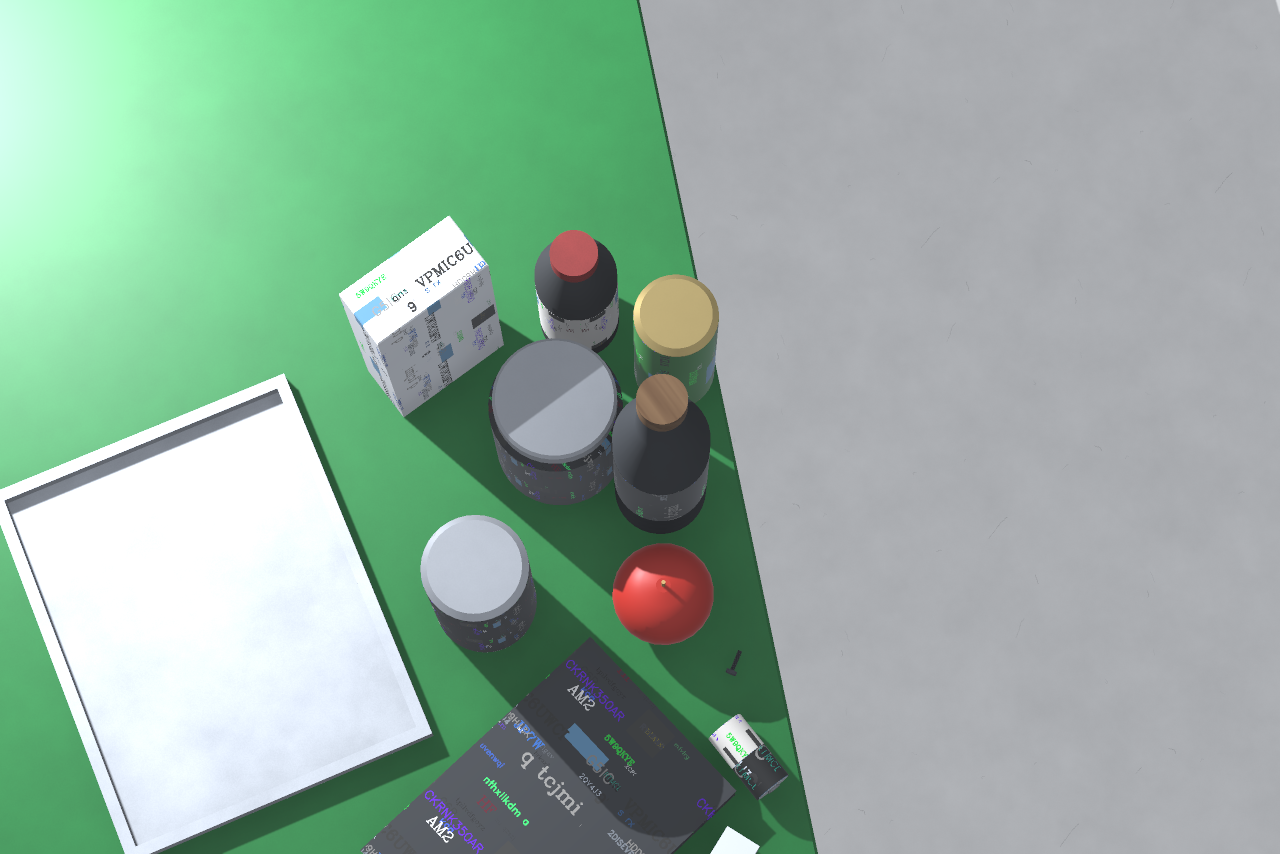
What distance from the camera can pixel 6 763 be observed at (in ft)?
5.543

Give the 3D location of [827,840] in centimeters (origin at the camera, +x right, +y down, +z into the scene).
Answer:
(16.4, 36.1, 229.8)

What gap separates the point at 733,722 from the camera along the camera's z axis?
1669 millimetres

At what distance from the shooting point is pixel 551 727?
167.3 cm

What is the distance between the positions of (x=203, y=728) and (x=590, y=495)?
11.45 inches

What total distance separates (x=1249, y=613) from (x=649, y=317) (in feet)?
3.057

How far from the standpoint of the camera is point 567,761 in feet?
5.472

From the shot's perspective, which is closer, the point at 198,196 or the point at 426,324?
the point at 426,324

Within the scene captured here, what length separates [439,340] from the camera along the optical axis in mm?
1652

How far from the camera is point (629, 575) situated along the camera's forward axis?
1665mm

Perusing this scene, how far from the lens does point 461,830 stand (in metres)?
1.657

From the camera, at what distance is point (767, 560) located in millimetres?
2360

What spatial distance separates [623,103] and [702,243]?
0.640 metres

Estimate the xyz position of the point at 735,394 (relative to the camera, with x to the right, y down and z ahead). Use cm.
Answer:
(8.7, -3.0, 239.8)

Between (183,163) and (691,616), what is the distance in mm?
473

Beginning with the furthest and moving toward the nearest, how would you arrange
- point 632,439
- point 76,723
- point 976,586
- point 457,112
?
point 976,586 → point 457,112 → point 76,723 → point 632,439

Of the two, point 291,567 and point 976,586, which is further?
point 976,586
